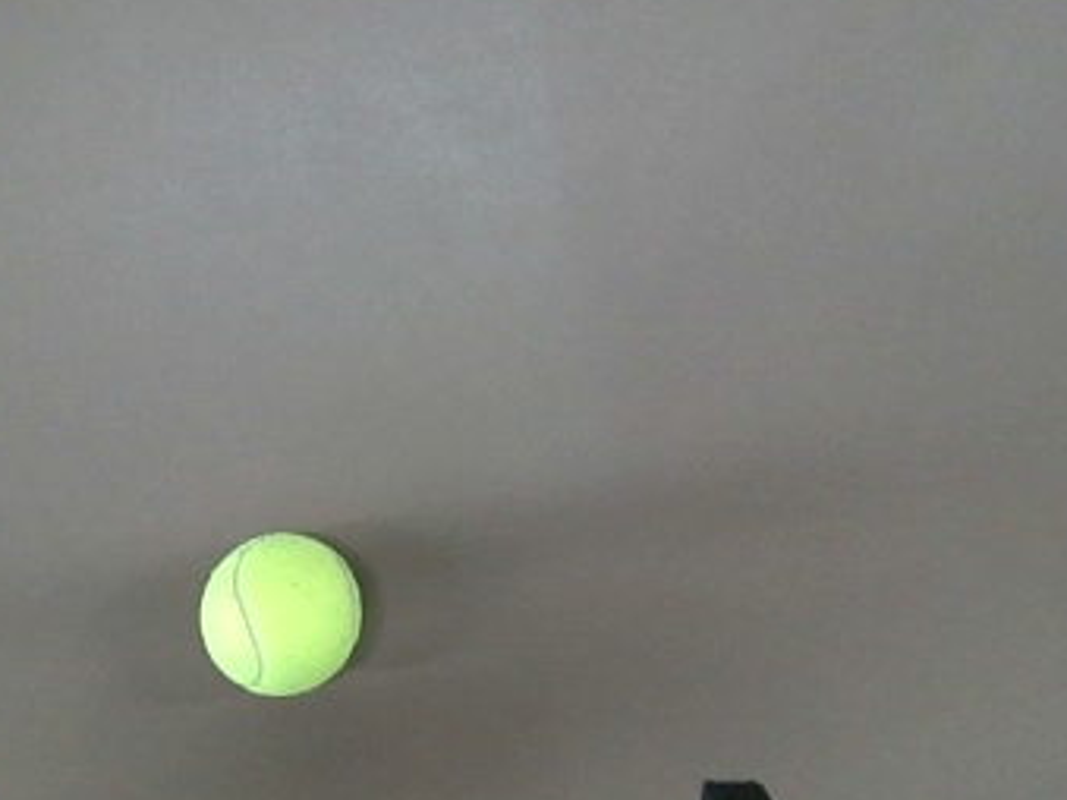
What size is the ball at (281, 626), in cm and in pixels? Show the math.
Actual span ~ 6.6 cm
Opposite edges: (281, 533), (281, 697)
Span in the image = 697 - 533 = 164 px
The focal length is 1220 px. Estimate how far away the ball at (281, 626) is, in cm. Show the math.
Distance = focal length * actual span / span in the image = 1220 * 6.6 / 164 = 49.1 cm
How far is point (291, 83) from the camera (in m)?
0.532
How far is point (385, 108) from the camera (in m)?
0.532
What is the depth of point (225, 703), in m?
0.541
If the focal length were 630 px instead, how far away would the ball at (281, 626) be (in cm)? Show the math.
Distance = focal length * actual span / span in the image = 630 * 6.6 / 164 = 25.4 cm
